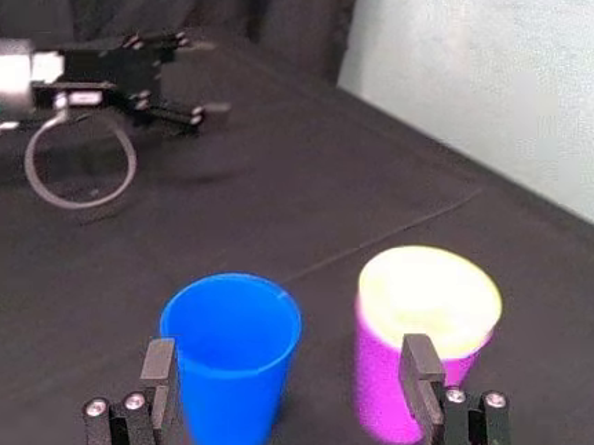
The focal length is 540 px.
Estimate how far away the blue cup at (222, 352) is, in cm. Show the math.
Actual size ~ 9.2 cm
Endpoints: (195, 441), (246, 274)
Size in the image = sqrt((246 - 195)**2 + (441 - 274)**2) = 175 px
Depth = focal length * actual size / size in the image = 540 * 9.2 / 175 = 28.4 cm
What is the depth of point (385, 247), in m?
0.434
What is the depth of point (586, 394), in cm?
32.2
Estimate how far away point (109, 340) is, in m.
0.345
